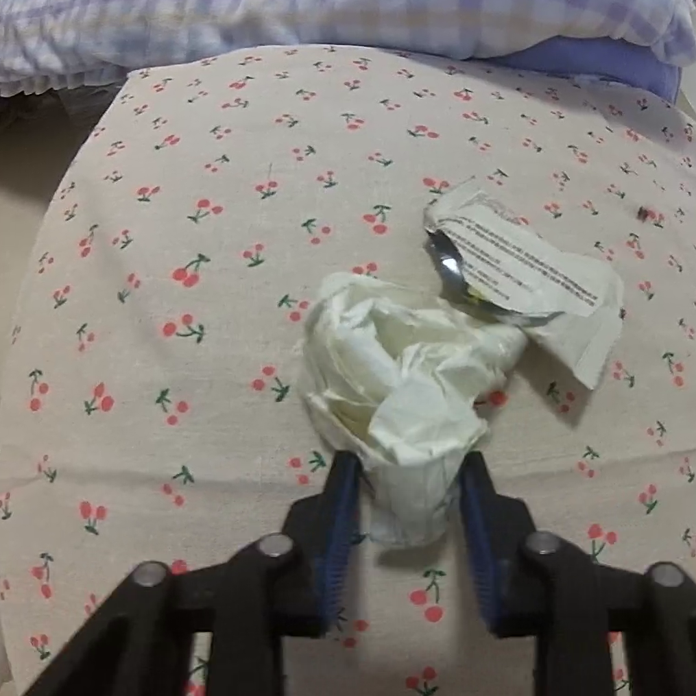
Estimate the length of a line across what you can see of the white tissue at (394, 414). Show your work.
Physical size: about 5.4 cm
Edge pixels: (310, 381), (474, 445)
Size in pixels = sqrt((474 - 310)^2 + (445 - 381)^2) = 176 px
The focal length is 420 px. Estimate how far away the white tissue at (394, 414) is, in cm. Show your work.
Depth = focal length * physical size / size in pixels = 420 * 5.4 / 176 = 12.9 cm
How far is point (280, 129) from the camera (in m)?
0.201
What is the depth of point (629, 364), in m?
0.179
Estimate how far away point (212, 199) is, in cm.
17.4
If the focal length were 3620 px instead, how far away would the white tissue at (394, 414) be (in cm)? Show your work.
Depth = focal length * physical size / size in pixels = 3620 * 5.4 / 176 = 111.1 cm
